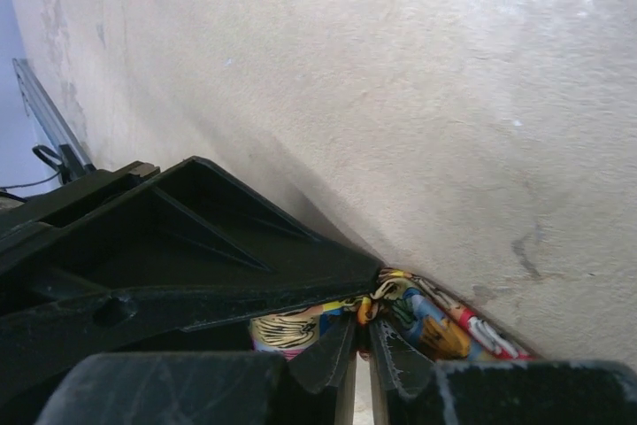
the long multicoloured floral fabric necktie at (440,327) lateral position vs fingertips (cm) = 2.5 to the right
